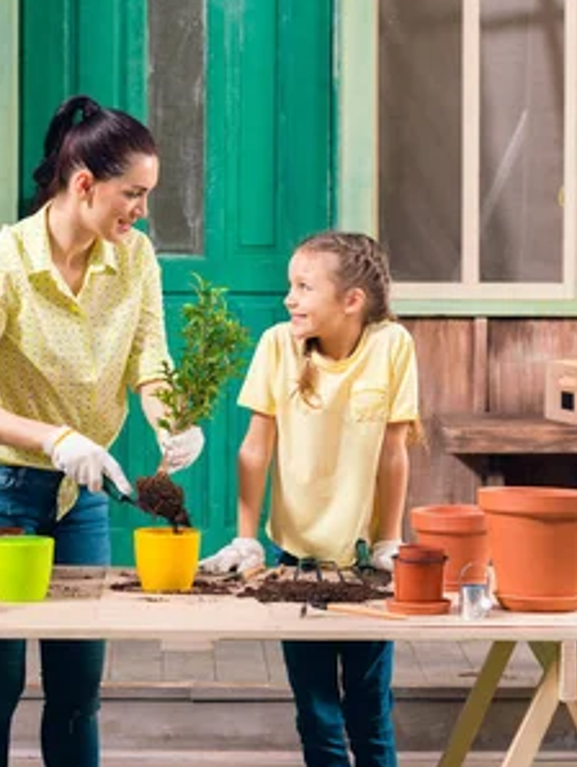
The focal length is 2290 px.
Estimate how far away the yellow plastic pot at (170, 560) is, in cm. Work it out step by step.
Endpoints: (164, 526), (164, 594)
Real span ≈ 13.2 cm
Span in pixels = 594 - 526 = 68 px
Depth = focal length · real span / span in pixels = 2290 · 13.2 / 68 = 444.5 cm
